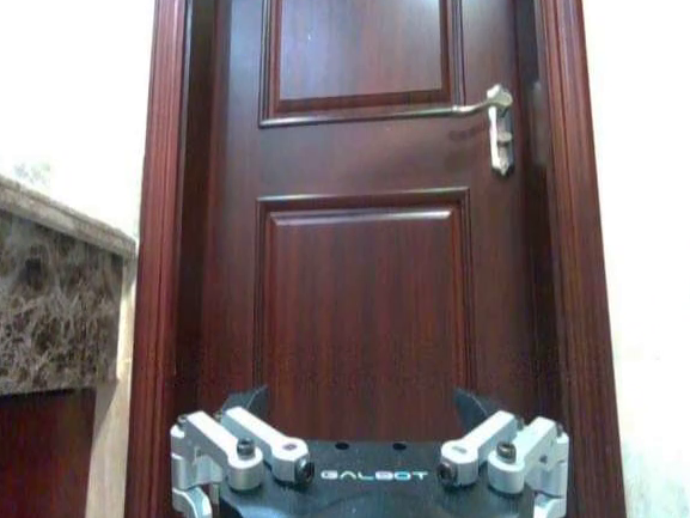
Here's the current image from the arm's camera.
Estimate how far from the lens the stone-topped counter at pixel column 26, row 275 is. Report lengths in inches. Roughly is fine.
~22 inches
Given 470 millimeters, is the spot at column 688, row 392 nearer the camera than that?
nope
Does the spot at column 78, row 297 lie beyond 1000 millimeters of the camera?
nope
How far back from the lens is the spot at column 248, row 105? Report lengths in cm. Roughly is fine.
~91 centimeters
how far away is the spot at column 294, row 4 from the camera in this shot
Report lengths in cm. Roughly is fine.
~94 centimeters
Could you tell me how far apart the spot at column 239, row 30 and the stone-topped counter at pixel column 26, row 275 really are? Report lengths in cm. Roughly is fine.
~62 centimeters
